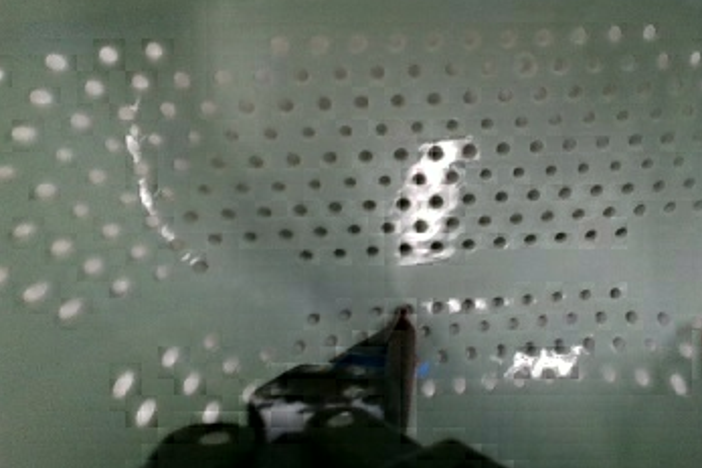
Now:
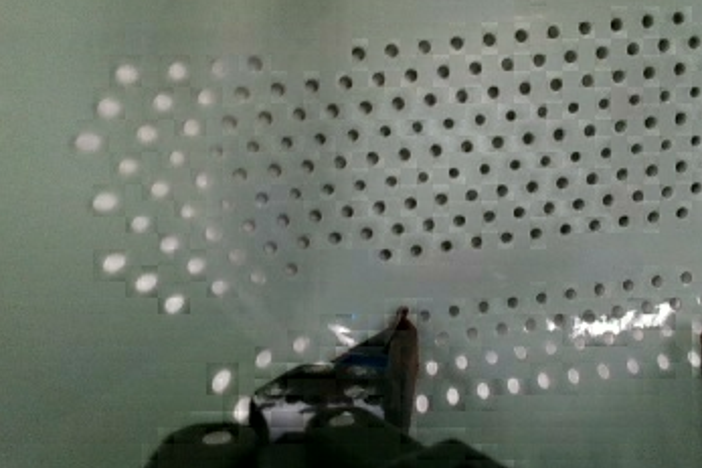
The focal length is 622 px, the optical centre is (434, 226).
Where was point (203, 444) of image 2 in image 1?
on the gripper
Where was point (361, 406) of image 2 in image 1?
on the gripper
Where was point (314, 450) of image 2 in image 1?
on the gripper
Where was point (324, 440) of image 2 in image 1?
on the gripper
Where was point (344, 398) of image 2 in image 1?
on the gripper
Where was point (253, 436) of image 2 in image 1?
on the gripper
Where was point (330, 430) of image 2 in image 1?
on the gripper
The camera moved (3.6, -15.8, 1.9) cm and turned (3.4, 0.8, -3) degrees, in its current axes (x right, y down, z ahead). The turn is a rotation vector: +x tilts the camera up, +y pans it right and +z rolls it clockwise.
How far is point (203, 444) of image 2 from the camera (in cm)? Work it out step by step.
In image 1: it moves with the camera, so can't triangulate
Estimated depth ≈ 9.6 cm
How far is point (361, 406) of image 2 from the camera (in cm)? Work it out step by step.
In image 1: it moves with the camera, so can't triangulate
Estimated depth ≈ 10.8 cm
